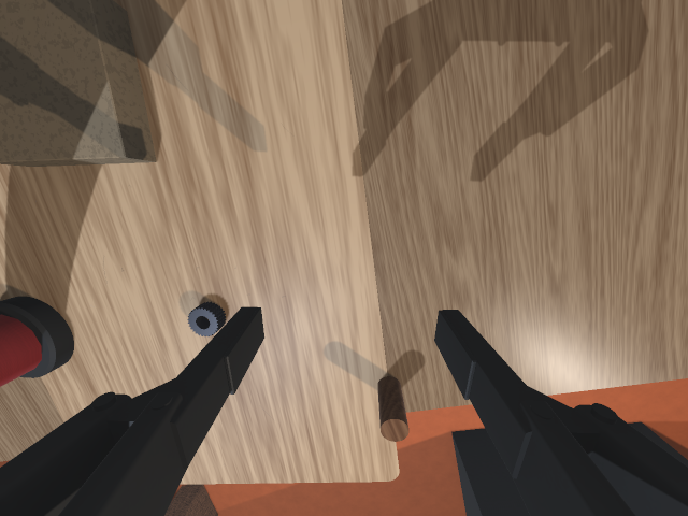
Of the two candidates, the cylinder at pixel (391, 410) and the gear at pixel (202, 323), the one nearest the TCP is the cylinder.
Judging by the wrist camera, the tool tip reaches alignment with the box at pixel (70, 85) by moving up.
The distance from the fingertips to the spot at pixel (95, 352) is 0.332 meters.
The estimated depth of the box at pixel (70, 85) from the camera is 0.178 meters.
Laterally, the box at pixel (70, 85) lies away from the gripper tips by 0.203 meters left.
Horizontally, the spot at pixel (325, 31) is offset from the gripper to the left.
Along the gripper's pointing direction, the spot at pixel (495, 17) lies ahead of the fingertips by 0.118 meters.
